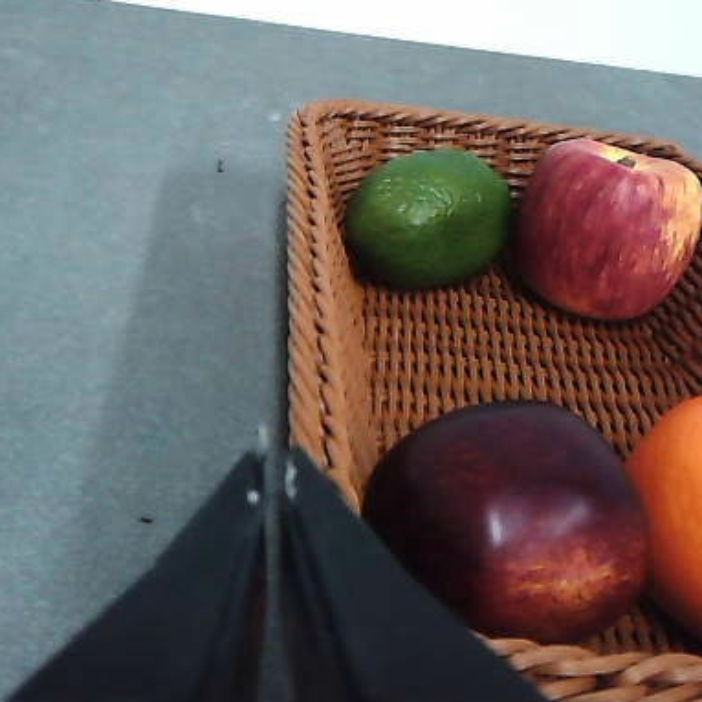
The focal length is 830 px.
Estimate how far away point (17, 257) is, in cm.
36.8
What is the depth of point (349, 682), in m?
0.071
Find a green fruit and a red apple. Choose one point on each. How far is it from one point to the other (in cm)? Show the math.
Green fruit: pixel (427, 215), depth: about 33.1 cm
Red apple: pixel (611, 215), depth: about 32.4 cm
Gap across the image: about 6.9 cm
Depth gap = 33.1 - 32.4 = 0.7 cm
Total distance = sqrt(gap across the image^2 + depth gap^2) = sqrt(6.9^2 + 0.7^2) = 6.9 cm
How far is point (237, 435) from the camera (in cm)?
29.4
